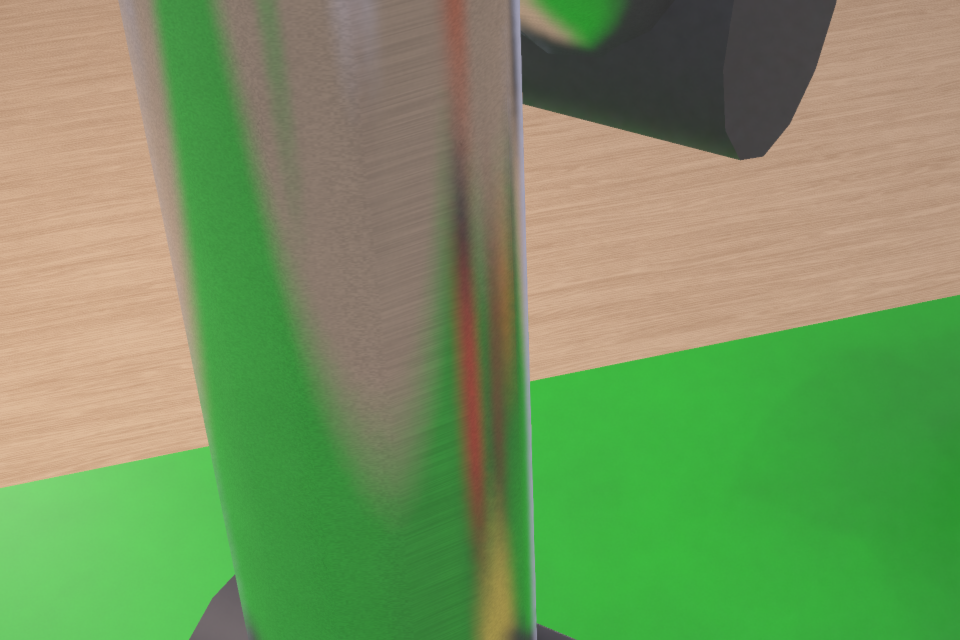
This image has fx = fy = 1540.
Distance from point [802, 482] to point [212, 309]?
A) 0.435m B) 0.109m C) 0.275m D) 0.173m
Answer:
A
ok so point [130, 36] and point [802, 482], which one is further away from the camera in this shot
A) point [802, 482] B) point [130, 36]
Answer:
A
Give me the depth of point [475, 558].
A) 0.967m B) 0.369m C) 0.597m D) 1.565m
Answer:
B
In three-dimensional space, how far apart are point [562, 11] and point [130, 36]?
A) 0.321m B) 0.154m
Answer:
B
Compute the depth of point [589, 215] in camera coordinates.
A) 2.040m B) 3.872m
Answer:
A
Which would the camera see as farther away: point [192, 637] or point [212, 309]?
A) point [212, 309] B) point [192, 637]
Answer:
B
How far is point [589, 215] located from point [192, 637]?
A) 1.626m B) 2.528m
Answer:
A
